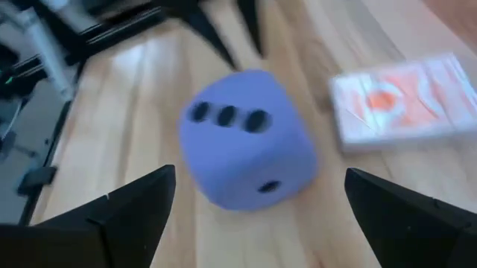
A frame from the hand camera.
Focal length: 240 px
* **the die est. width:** 7.5 centimeters
